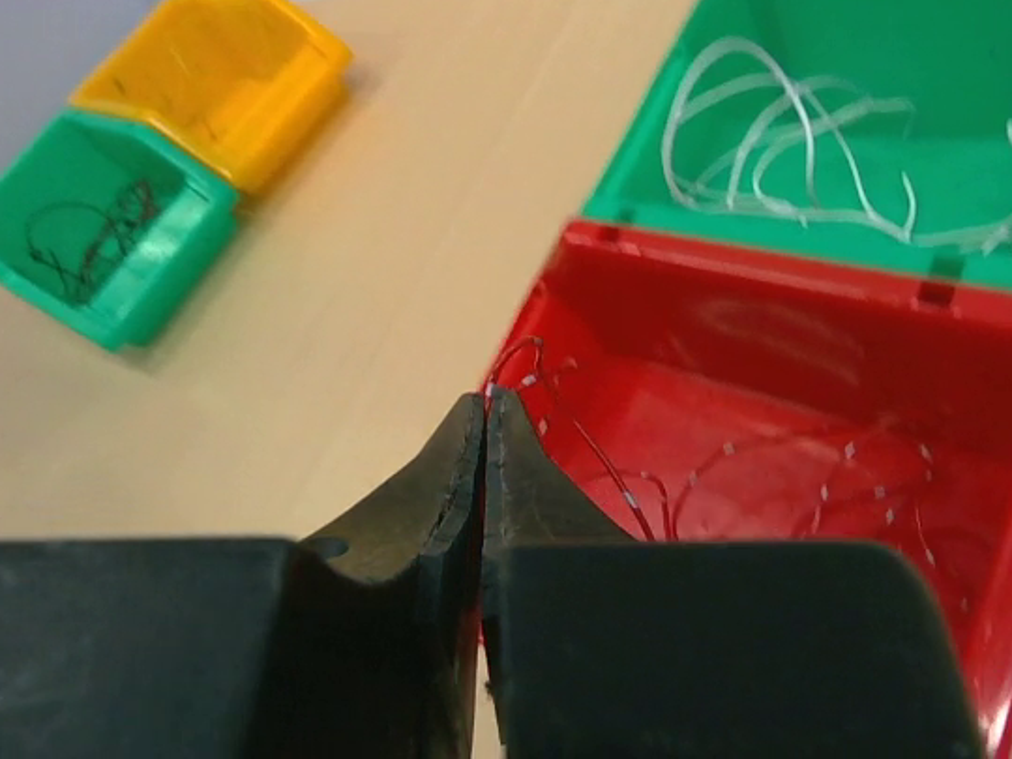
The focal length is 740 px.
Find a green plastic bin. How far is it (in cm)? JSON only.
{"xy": [104, 225], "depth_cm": 54.7}
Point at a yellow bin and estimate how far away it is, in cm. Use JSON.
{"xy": [233, 74], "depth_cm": 58.7}
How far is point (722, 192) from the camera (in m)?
0.309
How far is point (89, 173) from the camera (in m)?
0.534
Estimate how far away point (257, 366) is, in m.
0.396
